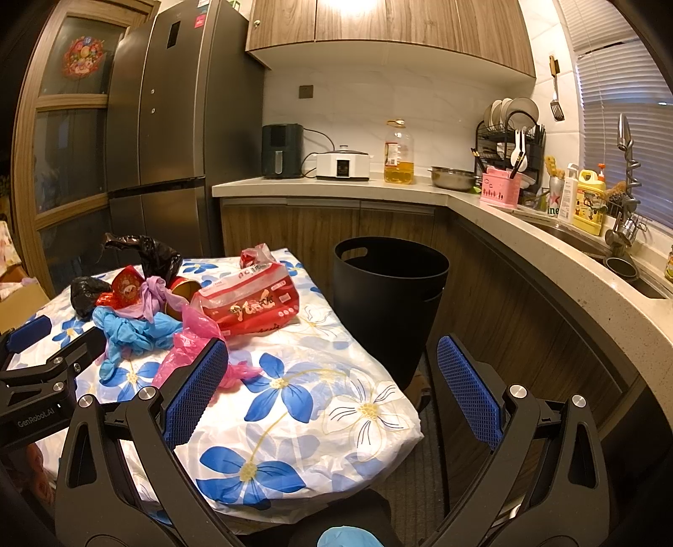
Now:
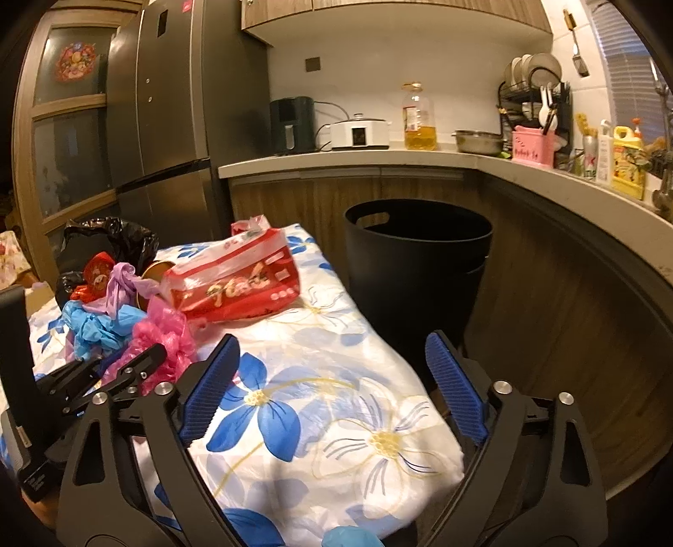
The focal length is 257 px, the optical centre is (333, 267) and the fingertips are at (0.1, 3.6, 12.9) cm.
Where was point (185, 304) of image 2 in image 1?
[214, 318]
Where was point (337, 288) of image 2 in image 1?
[326, 307]
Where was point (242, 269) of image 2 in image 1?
[253, 294]
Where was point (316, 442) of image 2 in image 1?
[323, 410]
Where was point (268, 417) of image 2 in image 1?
[288, 395]
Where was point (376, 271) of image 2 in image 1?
[358, 297]
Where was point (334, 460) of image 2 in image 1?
[335, 422]
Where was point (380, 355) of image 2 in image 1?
[361, 356]
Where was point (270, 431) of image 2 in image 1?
[291, 404]
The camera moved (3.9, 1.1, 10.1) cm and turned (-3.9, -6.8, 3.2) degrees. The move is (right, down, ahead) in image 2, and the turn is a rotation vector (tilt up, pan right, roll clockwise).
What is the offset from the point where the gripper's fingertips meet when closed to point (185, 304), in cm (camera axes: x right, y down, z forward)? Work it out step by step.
In image 1: (214, 318)
Lens distortion: too large to triangulate
Depth ~ 22.9 cm
Right of the camera ~ -15.1 cm
Down from the camera ~ 3.8 cm
Offset = (right, down, depth) - fingertips = (-15.1, 3.8, 22.9) - (0.1, 3.6, 12.9) = (-15.2, 0.2, 10.0) cm
Between the fingers? no
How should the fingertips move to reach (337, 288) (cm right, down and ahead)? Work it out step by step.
In image 1: (326, 307)
Lens distortion: small
Without the rotation = (326, 307) rotated by (3.9, 6.8, -3.2) degrees = (358, 289)
Parallax in x = 358 - 337 = 21 px
Pixels from centre = 358 - 333 = 25 px
Depth = (focal length * move right - pixels from centre * move ahead) / parallax = (257 * 3.9 - 25 * 10.1) / 21 = (1002.3 - 252.5) / 21 = 749.8 / 21 = 35.7 cm
Right of the camera = (x - centre x) * depth / focal length = (337 - 333) * 35.7 / 257 = 0.6 cm
Down from the camera = (y - centre y) * depth / focal length = (288 - 267) * 35.7 / 257 = 2.9 cm
Offset = (right, down, depth) - fingertips = (0.6, 2.9, 35.7) - (0.1, 3.6, 12.9) = (0.5, -0.7, 22.8) cm
Between the fingers? no
